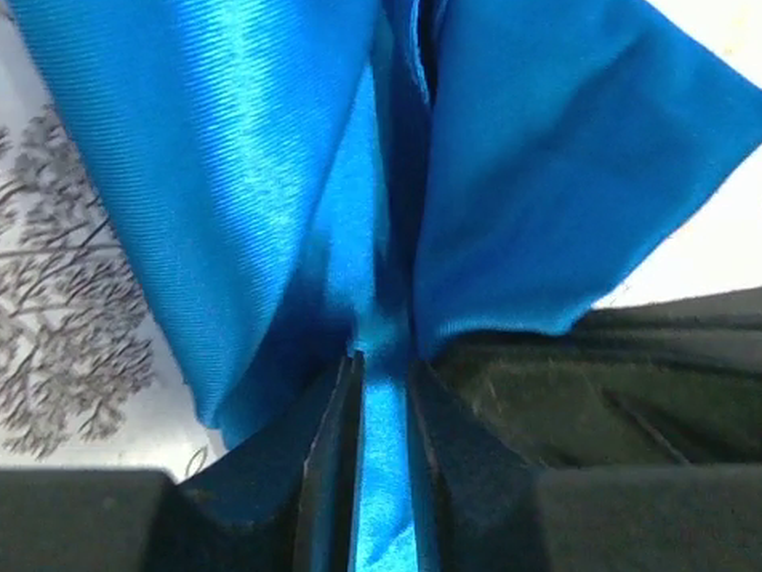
Operator: Determine the left-right offset of the cloth seen at (402, 127) from the fingertips.
Robot: For the cloth seen at (402, 127): 5 millimetres right.
Operator: How far forward is the cloth seen at (402, 127), measured from the fingertips along where the gripper points?
Robot: Something like 28 millimetres.
